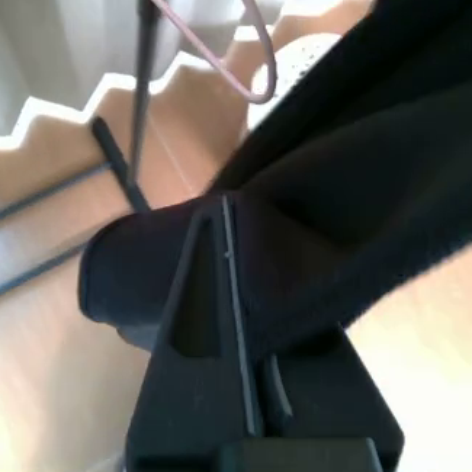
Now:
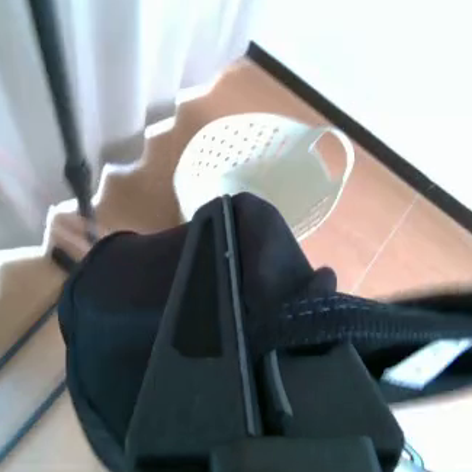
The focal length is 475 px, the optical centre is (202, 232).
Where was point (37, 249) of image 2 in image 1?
[77, 114]
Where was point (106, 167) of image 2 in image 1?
[181, 55]
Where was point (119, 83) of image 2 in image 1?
out of view
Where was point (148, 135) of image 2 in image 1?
[238, 37]
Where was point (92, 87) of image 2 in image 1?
out of view
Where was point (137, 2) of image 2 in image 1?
out of view
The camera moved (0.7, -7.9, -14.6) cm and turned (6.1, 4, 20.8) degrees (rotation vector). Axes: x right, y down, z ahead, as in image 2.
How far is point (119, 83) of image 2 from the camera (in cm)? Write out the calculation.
Match in image 1: out of view, so can't triangulate
Depth ≈ 106.7 cm
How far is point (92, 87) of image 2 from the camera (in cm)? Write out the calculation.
Match in image 1: out of view, so can't triangulate
Depth ≈ 103.4 cm
